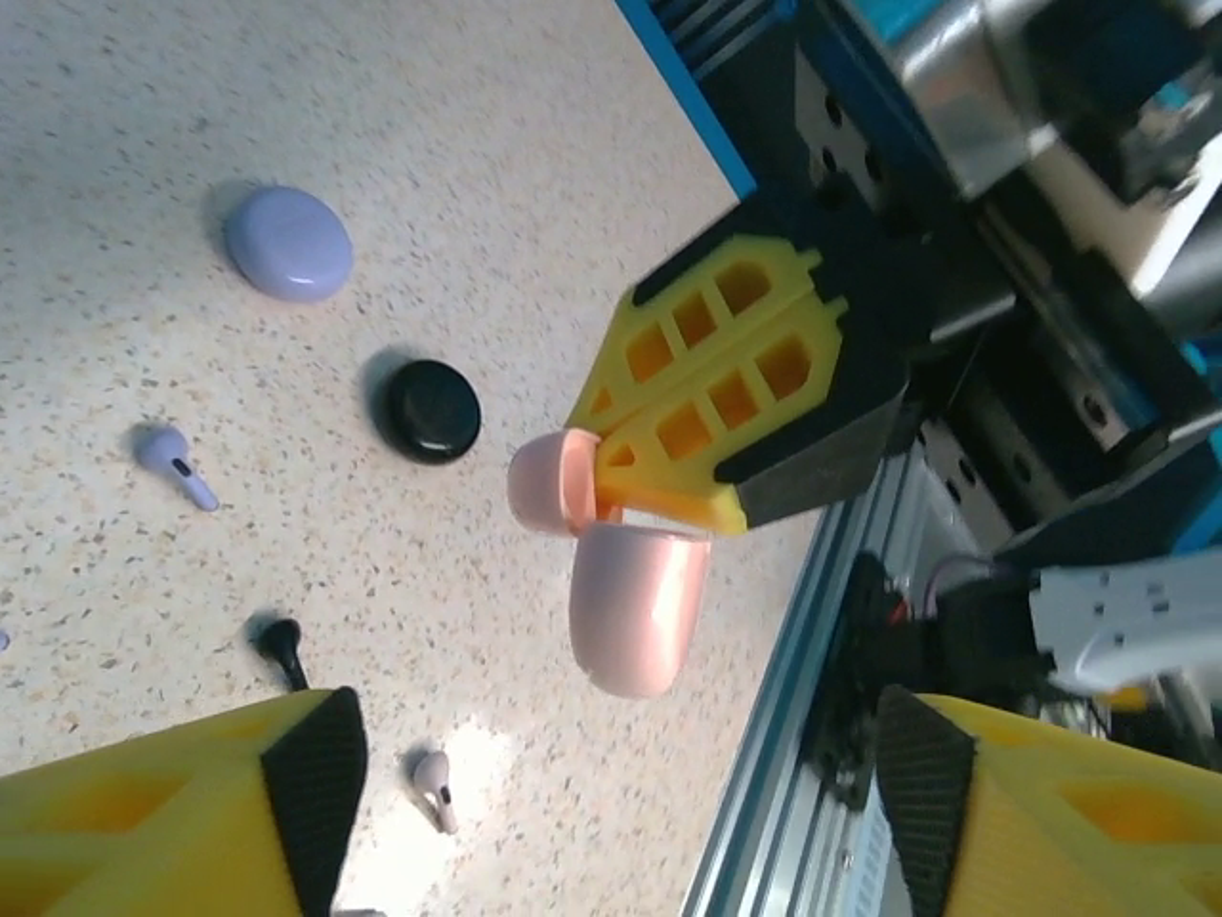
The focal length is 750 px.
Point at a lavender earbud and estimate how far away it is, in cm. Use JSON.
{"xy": [163, 447], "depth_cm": 25.5}
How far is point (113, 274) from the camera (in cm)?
26.8
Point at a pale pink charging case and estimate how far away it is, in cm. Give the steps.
Pixel: (638, 577)
Endpoints: (619, 694), (647, 528)
Span in pixels = √((647 - 619)² + (694 - 528)²) = 168 px
Physical span ≈ 3.0 cm
Depth = focal length · physical span / span in pixels = 750 · 3.0 / 168 = 13.4 cm
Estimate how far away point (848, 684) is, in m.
0.52
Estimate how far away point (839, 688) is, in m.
0.51
